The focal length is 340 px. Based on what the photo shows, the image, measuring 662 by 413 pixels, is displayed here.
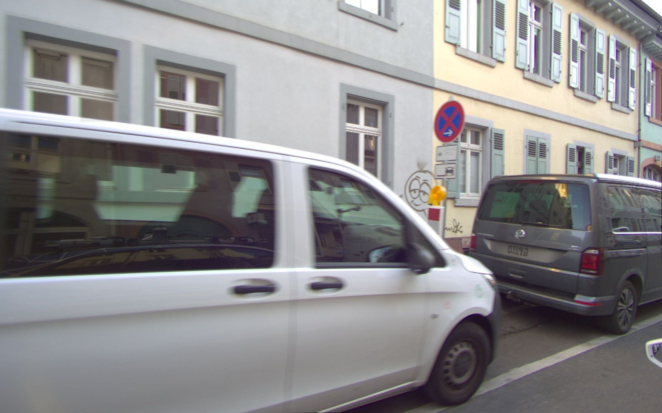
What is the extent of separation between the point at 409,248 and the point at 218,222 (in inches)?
48.7

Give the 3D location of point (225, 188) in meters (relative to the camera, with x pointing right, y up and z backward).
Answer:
(-0.55, 0.10, -1.73)

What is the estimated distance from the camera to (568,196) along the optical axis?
4217mm

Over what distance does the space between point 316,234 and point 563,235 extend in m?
3.66

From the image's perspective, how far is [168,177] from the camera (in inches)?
62.9

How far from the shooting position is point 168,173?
1598 mm

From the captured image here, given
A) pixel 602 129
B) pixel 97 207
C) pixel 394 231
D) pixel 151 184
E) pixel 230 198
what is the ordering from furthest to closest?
pixel 602 129 > pixel 394 231 > pixel 230 198 > pixel 151 184 > pixel 97 207

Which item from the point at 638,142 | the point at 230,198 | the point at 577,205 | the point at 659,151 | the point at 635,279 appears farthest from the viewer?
the point at 659,151

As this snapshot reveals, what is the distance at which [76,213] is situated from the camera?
4.38 feet

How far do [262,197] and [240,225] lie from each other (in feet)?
0.63

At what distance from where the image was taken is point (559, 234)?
4198mm

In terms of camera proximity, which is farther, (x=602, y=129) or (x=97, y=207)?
(x=602, y=129)

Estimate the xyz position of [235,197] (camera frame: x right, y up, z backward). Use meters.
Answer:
(-0.50, 0.06, -1.75)

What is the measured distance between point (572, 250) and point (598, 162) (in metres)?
10.3

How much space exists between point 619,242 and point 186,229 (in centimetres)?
505

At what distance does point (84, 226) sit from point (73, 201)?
0.10 meters

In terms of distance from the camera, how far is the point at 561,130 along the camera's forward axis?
1054cm

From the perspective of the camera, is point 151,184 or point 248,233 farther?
point 248,233

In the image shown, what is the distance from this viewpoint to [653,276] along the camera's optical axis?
4788mm

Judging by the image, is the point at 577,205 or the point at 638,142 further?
the point at 638,142

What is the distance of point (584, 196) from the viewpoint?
3.96m

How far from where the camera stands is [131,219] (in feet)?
4.85

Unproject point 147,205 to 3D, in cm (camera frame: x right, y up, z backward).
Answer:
(-82, 1, -149)
